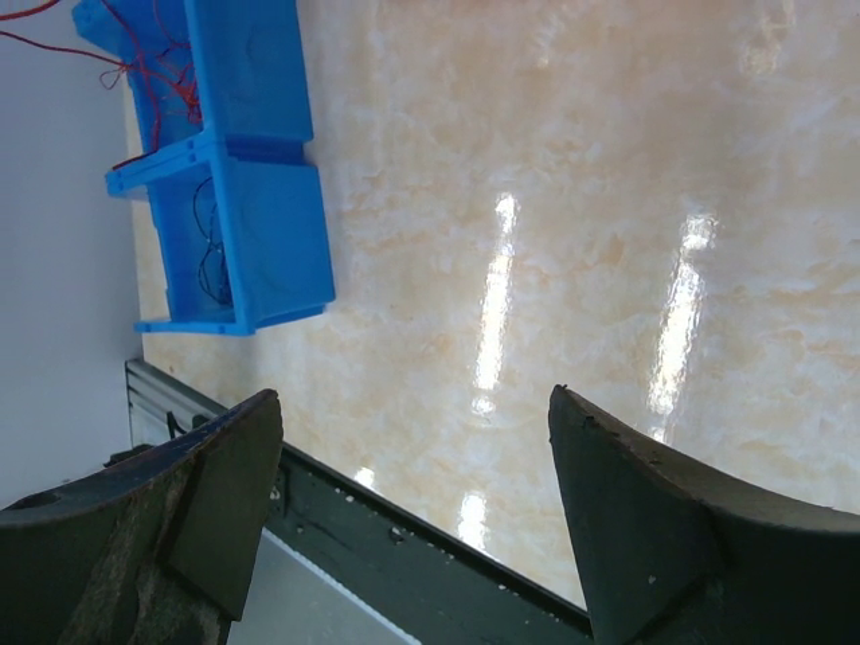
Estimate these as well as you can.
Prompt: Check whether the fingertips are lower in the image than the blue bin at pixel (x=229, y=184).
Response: yes

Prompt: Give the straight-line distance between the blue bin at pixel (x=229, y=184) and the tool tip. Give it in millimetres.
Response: 328 mm

